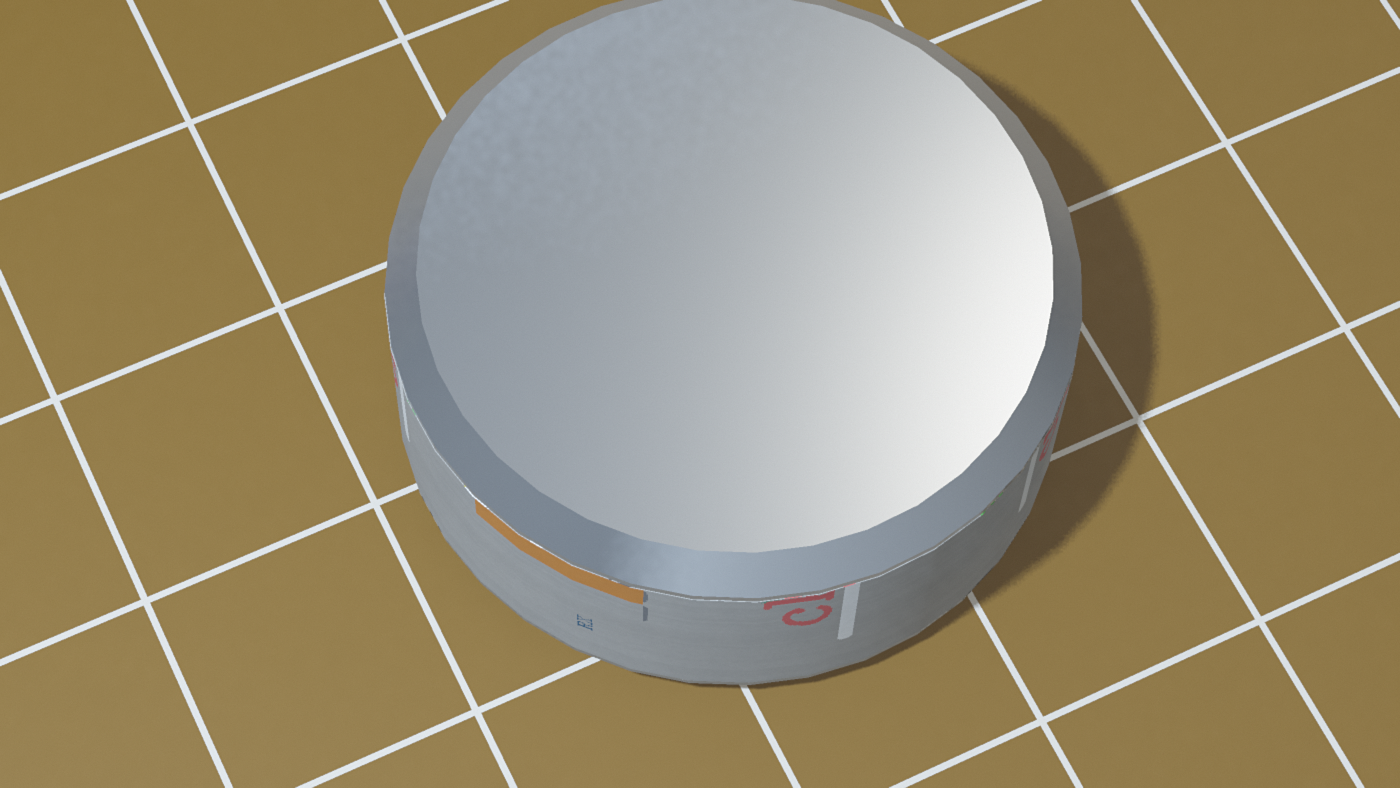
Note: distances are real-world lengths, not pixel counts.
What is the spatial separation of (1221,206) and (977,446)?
2.92 inches

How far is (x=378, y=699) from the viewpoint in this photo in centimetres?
41.7

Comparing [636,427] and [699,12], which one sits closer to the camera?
[636,427]

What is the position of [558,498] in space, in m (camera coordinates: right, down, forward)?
(-0.016, 0.012, 0.391)

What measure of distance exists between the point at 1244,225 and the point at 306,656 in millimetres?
137

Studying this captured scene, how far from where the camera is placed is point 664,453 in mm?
394

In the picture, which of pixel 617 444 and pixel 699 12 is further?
pixel 699 12

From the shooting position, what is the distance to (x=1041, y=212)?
410mm

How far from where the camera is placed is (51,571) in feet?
1.39

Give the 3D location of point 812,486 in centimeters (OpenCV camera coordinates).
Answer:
(1.3, 1.1, 39.2)

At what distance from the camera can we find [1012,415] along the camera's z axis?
397 mm

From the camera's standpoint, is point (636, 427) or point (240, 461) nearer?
point (636, 427)

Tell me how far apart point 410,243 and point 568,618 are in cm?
4.9

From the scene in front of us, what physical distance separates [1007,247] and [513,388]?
0.205 feet

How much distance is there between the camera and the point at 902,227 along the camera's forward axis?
0.41 m

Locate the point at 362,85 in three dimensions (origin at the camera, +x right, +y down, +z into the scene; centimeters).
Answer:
(-4.6, -4.2, 45.7)

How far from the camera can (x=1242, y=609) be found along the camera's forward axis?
0.42 m

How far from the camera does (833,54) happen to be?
41.9cm

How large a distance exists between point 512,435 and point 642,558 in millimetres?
21

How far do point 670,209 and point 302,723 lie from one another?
0.08 m

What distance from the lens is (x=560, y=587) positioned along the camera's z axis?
1.315 ft
